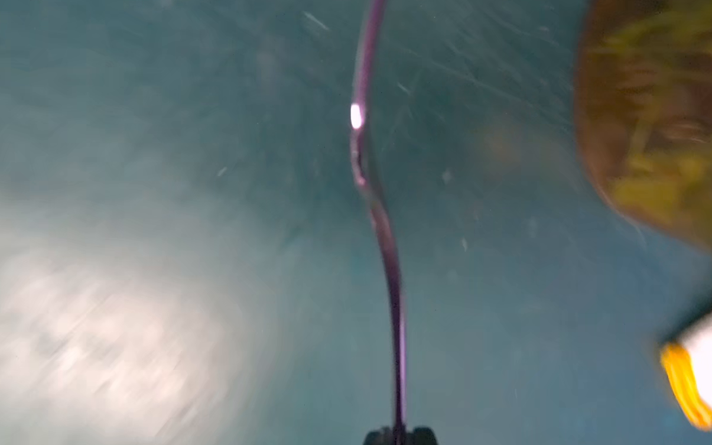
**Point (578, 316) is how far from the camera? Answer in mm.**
193 mm.

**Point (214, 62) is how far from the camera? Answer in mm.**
121 mm.

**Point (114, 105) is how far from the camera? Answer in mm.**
116 mm.

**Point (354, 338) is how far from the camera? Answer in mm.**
156 mm.

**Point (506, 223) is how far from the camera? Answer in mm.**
166 mm.

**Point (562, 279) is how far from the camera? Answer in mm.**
183 mm.

